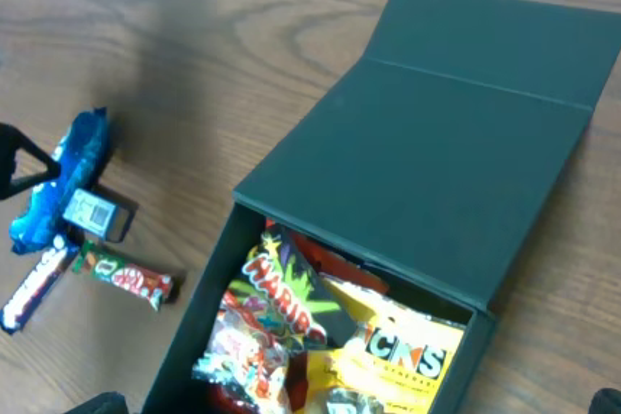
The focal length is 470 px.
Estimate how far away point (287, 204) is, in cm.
33.3
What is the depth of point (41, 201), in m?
0.508
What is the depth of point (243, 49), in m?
0.488
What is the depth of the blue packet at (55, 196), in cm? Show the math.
Physical size: about 17.9 cm
Edge pixels: (22, 253), (105, 114)
Apparent size = sqrt((105 - 22)^2 + (253 - 114)^2) = 162 px
Depth = focal length * physical size / apparent size = 470 * 17.9 / 162 = 51.9 cm
